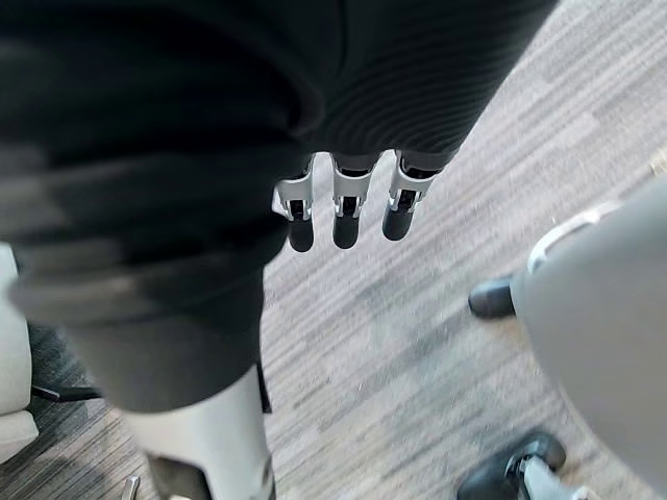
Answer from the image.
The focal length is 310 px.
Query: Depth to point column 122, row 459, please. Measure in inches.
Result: It's 28.4 in away.
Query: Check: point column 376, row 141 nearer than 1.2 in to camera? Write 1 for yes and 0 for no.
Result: 0
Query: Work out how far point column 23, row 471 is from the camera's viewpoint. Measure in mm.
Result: It's about 834 mm away.
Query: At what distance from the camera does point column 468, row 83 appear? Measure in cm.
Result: Point column 468, row 83 sits about 6.3 cm away.
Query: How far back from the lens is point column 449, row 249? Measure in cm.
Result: Close to 55.6 cm.
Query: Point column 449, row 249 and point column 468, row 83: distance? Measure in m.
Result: Approximately 0.529 m.
